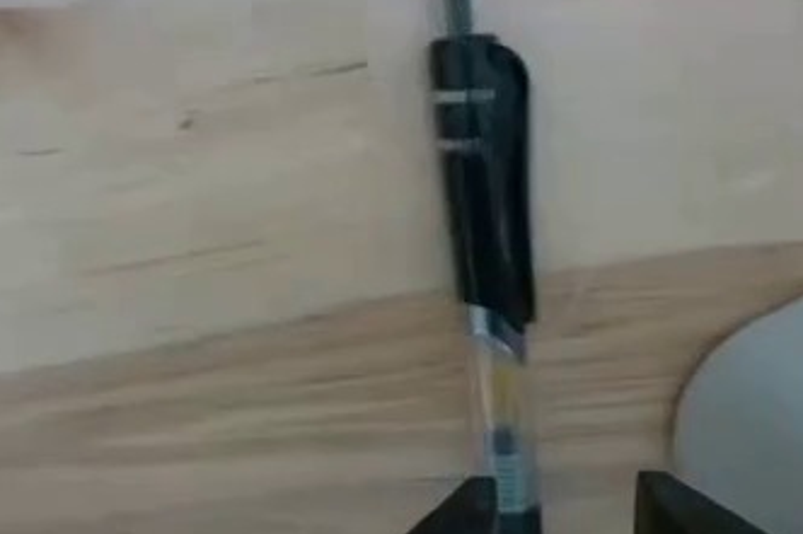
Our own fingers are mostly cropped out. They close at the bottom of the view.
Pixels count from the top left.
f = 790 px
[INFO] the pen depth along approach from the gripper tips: 3.7 centimeters.
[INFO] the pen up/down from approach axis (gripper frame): 5.6 centimeters up.
